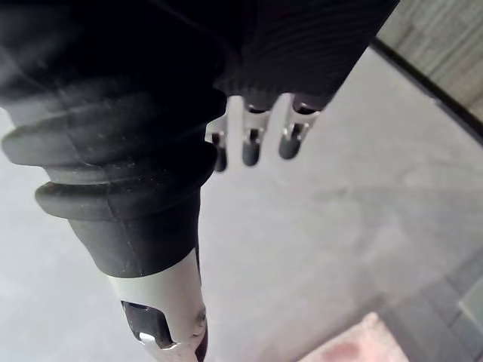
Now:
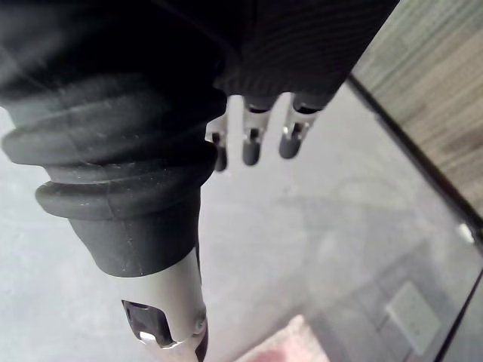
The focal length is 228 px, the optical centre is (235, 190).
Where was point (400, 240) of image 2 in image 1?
[473, 233]
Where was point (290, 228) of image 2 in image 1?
[350, 228]
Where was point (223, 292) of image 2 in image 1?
[291, 289]
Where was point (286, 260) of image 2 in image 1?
[348, 259]
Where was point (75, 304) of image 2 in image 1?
hidden
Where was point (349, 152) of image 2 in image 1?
[408, 144]
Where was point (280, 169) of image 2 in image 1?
[334, 170]
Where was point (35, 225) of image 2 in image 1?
hidden
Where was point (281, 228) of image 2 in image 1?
[341, 229]
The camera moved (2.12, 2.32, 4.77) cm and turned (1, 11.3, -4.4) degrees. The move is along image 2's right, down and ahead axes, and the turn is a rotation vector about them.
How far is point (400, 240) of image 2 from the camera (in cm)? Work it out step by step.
Match in image 1: (473, 233)
Lens distortion: small
Corrected for the turn = (473, 233) rotated by (-1, -11.3, 4.4) degrees = (392, 244)
Parallax in x = 392 - 400 = -8 px, too small to triangulate
Depth ~ 50.9 cm
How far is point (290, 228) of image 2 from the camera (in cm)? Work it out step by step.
Match in image 1: (350, 228)
Lens distortion: small
Corrected for the turn = (350, 228) rotated by (-1, -11.3, 4.4) degrees = (295, 236)
Parallax in y = 236 - 228 = 8 px, too small to triangulate
Depth ~ 42.0 cm
